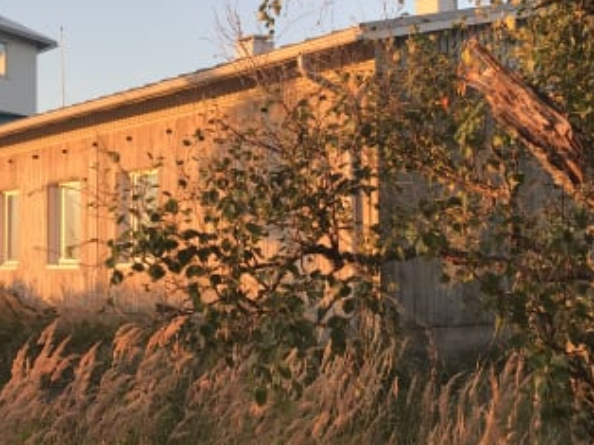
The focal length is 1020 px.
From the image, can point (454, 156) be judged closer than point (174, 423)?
Yes

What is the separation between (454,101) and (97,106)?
455 inches

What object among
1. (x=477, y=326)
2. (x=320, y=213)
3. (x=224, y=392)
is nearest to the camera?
(x=320, y=213)

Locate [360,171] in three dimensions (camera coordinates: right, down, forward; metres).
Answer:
(0.28, -0.23, 4.60)

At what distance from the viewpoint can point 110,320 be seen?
1330 centimetres

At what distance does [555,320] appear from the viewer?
162 inches

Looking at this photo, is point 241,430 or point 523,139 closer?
point 523,139

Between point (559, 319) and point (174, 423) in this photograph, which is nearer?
point (559, 319)

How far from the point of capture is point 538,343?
392 centimetres

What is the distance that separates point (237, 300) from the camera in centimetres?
436

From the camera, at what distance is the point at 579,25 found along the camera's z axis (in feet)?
15.9

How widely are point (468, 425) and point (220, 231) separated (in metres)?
1.46

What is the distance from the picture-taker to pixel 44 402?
5337mm

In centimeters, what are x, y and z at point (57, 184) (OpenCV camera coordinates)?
(-432, -68, 1812)

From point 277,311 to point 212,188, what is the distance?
2.99 feet

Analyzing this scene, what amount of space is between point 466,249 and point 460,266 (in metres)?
0.19

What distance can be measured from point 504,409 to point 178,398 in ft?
7.68

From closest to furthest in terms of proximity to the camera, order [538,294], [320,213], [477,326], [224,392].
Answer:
[538,294] → [320,213] → [224,392] → [477,326]

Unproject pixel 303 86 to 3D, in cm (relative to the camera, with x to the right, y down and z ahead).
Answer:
(7, -145, 1083)

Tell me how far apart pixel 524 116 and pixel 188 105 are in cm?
1083

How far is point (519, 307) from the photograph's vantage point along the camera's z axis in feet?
12.7

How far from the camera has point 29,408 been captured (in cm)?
459

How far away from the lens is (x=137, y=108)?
1572 centimetres
